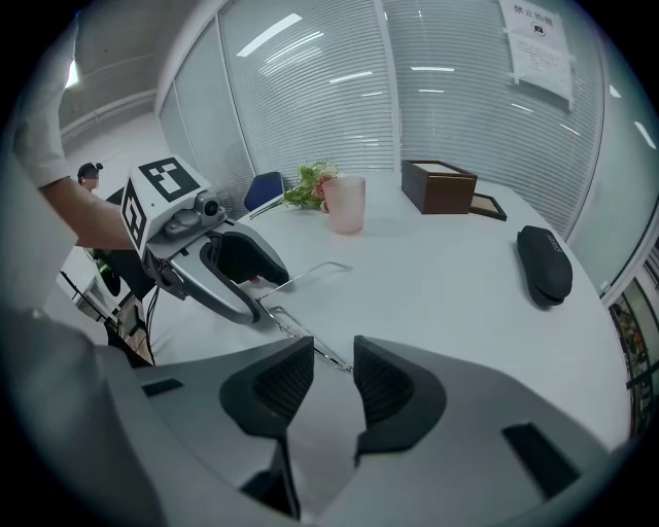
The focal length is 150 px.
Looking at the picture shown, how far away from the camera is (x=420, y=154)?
59.1 cm

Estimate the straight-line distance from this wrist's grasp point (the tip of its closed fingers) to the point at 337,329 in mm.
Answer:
62

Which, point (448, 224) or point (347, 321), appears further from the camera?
point (448, 224)

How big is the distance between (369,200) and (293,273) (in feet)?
1.032

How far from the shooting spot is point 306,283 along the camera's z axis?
0.223 metres

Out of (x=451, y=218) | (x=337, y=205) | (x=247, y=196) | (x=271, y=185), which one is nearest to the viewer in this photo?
(x=337, y=205)

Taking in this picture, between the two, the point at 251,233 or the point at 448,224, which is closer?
the point at 251,233

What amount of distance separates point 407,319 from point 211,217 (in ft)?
0.804

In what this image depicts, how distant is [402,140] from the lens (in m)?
0.588

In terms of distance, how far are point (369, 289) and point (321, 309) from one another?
0.065m

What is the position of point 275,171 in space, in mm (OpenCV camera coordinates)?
(-418, -640, 976)

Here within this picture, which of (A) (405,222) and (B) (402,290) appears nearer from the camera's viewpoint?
(B) (402,290)

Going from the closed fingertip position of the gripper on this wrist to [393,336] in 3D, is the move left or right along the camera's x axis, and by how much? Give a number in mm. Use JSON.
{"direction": "right", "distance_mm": 68}

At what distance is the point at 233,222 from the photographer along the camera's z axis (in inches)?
6.97

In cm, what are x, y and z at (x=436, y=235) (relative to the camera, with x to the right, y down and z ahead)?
(18.9, -4.9, 25.9)

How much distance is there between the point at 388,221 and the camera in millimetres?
318

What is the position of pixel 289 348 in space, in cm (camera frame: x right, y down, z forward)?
(-2.7, 5.2, 8.4)

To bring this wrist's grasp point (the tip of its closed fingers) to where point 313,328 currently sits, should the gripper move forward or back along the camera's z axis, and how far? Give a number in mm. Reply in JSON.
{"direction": "forward", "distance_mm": 61}

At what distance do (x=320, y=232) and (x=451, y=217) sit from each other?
0.299m

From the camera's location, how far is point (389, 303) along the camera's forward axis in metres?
0.177

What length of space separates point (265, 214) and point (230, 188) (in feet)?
4.670

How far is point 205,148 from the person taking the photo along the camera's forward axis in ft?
3.772

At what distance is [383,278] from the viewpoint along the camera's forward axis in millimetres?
207

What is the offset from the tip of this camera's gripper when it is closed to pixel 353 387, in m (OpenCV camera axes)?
(0.024, 0.060, 0.010)

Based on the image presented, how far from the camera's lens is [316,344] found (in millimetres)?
154

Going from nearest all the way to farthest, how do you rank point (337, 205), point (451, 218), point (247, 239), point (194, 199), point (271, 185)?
point (194, 199), point (247, 239), point (337, 205), point (451, 218), point (271, 185)

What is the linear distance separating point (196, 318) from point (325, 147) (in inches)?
36.96
